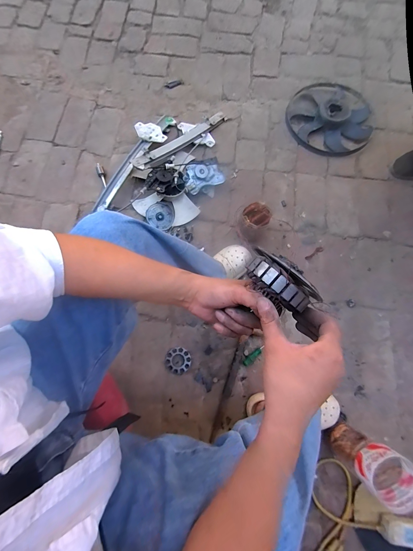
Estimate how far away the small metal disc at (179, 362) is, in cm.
76.9
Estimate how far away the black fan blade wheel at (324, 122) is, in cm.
97.7
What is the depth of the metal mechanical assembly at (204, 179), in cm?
88.1
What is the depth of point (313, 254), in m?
0.861
